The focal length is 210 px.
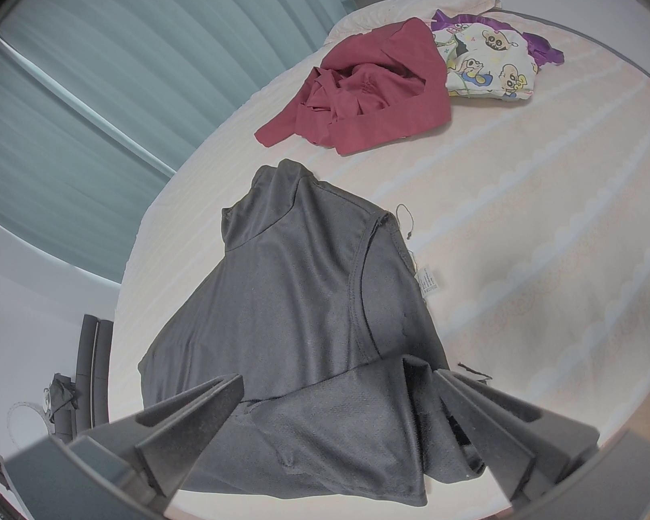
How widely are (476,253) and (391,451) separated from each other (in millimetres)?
165

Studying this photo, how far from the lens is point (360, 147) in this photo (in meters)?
0.256

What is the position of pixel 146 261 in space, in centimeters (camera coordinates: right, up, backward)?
(-67.4, 0.3, -64.8)

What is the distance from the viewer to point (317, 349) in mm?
182

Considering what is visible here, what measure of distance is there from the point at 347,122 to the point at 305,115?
12.2cm

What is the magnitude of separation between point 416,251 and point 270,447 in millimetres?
233

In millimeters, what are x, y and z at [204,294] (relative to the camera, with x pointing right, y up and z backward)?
(-198, -55, -312)

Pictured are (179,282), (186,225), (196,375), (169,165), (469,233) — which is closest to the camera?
(469,233)

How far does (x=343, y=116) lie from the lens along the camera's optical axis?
25.7 cm

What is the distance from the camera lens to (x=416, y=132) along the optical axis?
0.215 meters

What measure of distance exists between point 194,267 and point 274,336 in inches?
11.02

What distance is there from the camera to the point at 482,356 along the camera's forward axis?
0.119m

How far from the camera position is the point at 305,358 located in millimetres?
183

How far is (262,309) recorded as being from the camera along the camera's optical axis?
0.767 feet

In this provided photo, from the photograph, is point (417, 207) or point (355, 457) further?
point (417, 207)

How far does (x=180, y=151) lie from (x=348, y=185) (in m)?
1.605

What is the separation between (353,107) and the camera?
25.3cm

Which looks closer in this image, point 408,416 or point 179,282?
point 408,416

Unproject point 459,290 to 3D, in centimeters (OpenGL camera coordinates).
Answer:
(10.7, -2.4, -14.7)

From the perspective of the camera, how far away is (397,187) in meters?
0.216

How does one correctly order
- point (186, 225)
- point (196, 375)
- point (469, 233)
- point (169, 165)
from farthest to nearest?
point (169, 165) → point (186, 225) → point (196, 375) → point (469, 233)

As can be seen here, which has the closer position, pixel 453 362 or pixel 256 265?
pixel 453 362

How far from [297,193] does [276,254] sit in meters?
0.082
